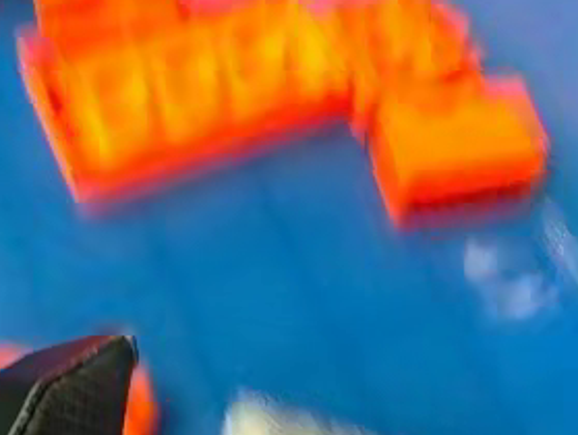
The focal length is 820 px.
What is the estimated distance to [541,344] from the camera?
167 millimetres

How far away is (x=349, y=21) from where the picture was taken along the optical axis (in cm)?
19.5

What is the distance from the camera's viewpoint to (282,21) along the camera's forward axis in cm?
19.4

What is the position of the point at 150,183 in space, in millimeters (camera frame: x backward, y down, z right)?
(-178, -7, -30)

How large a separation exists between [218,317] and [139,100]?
51mm

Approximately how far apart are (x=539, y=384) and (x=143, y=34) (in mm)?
116

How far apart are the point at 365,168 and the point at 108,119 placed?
0.057 m

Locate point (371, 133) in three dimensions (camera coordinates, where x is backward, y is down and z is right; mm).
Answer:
(-185, -18, 18)

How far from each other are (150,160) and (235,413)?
57 mm

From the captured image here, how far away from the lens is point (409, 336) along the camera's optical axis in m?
0.165

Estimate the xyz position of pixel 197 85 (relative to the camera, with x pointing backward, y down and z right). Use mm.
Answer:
(-183, -28, -20)

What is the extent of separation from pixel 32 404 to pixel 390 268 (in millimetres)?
109

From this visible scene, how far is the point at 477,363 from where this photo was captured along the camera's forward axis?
163mm

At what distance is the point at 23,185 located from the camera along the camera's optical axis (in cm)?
17.6

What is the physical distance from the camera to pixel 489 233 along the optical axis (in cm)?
17.9

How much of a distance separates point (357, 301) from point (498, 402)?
35 millimetres

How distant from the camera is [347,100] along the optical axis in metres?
0.188

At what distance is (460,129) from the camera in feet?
0.594
